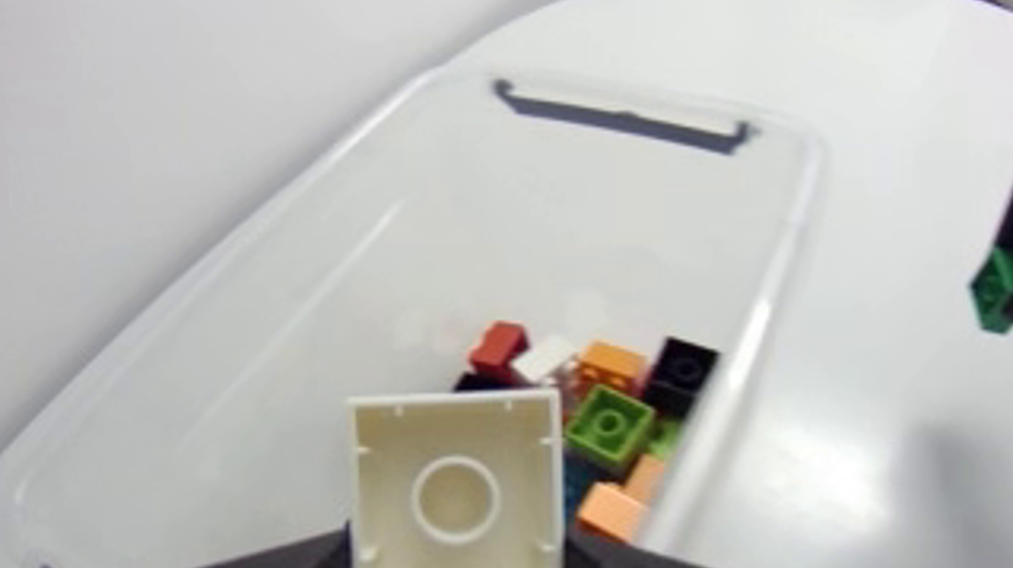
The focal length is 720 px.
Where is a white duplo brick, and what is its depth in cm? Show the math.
Location: (458, 493)
Edge pixels: (353, 502), (559, 496)
Apparent size = √((559 - 353)² + (502 - 496)²) = 206 px
Actual size ≈ 3.0 cm
Depth = focal length × actual size / apparent size = 720 × 3.0 / 206 = 10.5 cm
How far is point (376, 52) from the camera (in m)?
0.652
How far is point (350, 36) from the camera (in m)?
0.616
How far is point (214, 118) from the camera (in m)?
0.537
